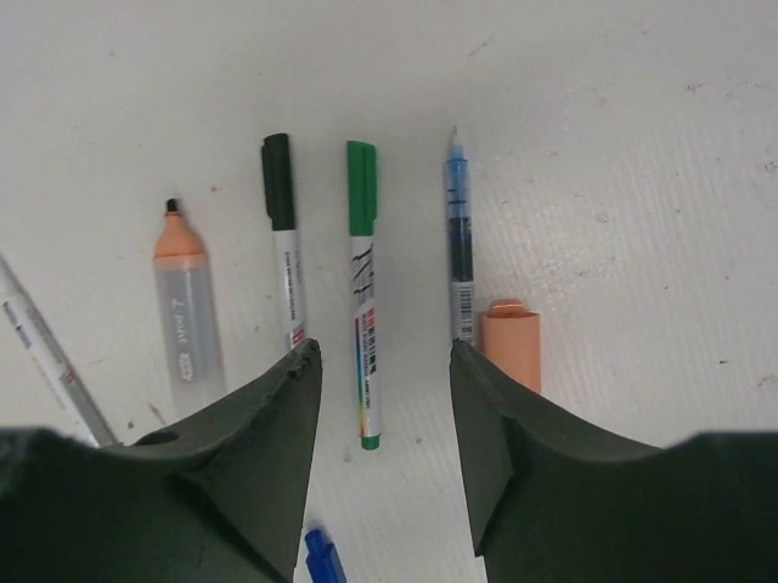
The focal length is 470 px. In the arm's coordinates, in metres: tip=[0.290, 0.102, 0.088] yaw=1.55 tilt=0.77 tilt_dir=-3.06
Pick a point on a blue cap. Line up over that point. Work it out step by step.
Blue cap: at (322, 561)
Going straight down, the gripper lands at: (402, 316)
Gap right in the image ≈ -0.038 m
Gap up in the image ≈ -0.122 m
Image right, in the arm's axes = (cos(yaw), sin(yaw)) = (cos(1.55), sin(1.55)) = (0.021, 1.000)
Image up, in the arm's axes = (-sin(yaw), cos(yaw)) = (-1.000, 0.021)
Move = gap right · image right + gap up · image up = -0.038 · (0.021, 1.000) + (-0.122) · (-1.000, 0.021) = (0.121, -0.041) m
Goal = tip + move = (0.290, 0.102) + (0.121, -0.041) = (0.411, 0.061) m
Length of the move = √(0.121² + (-0.041)²) = 0.128 m
Lined up before the move (within 0.02 m)? 0.128 ≥ 0.02, so no
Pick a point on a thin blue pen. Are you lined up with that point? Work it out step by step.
Thin blue pen: at (457, 176)
Going straight down, the gripper lands at: (402, 316)
Gap right in the image ≈ 0.023 m
Gap up in the image ≈ 0.061 m
Image right, in the arm's axes = (cos(yaw), sin(yaw)) = (cos(1.55), sin(1.55)) = (0.021, 1.000)
Image up, in the arm's axes = (-sin(yaw), cos(yaw)) = (-1.000, 0.021)
Move = gap right · image right + gap up · image up = 0.023 · (0.021, 1.000) + 0.061 · (-1.000, 0.021) = (-0.061, 0.024) m
Goal = tip + move = (0.290, 0.102) + (-0.061, 0.024) = (0.229, 0.126) m
Length of the move = √((-0.061)² + 0.024²) = 0.066 m
Lined up (within 0.02 m)? 0.066 ≥ 0.02, so no
